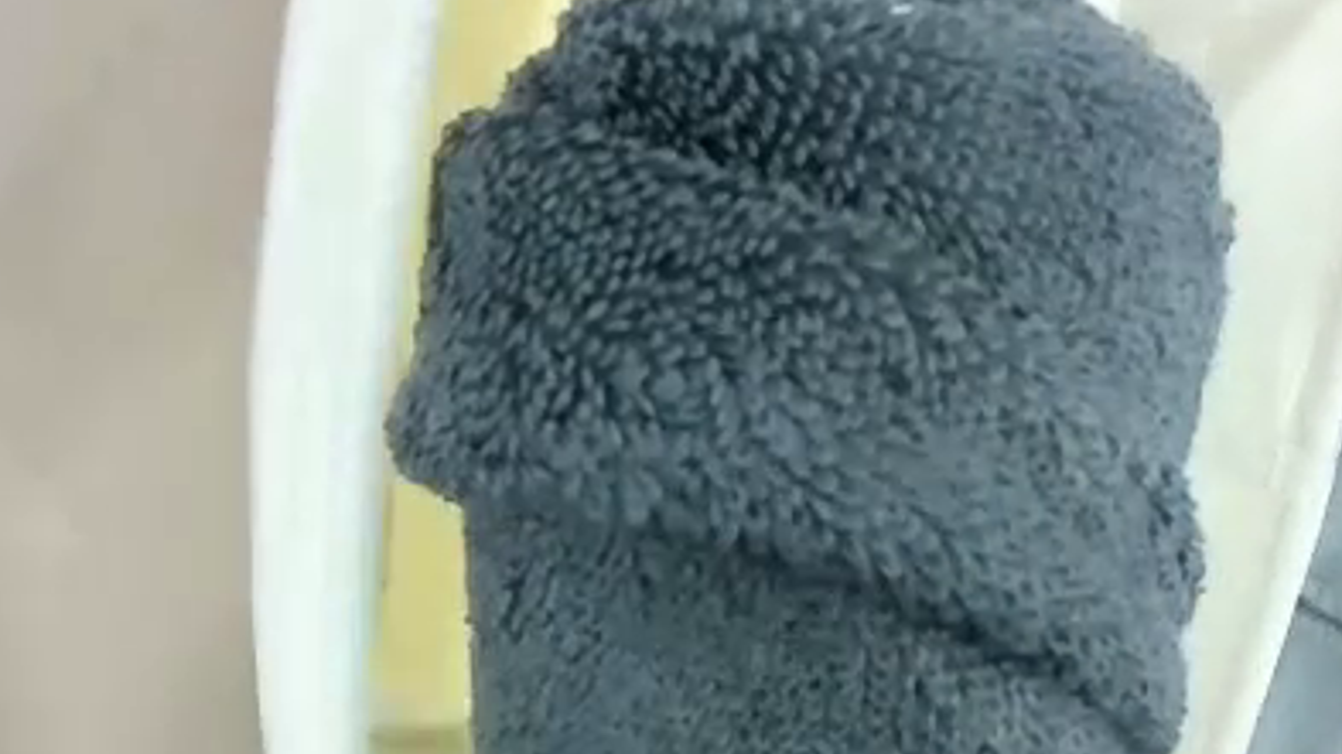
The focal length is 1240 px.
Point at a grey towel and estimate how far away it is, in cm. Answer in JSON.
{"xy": [821, 551], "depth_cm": 8.3}
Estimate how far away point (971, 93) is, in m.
0.085
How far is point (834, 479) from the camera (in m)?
0.083
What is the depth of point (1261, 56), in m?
0.291
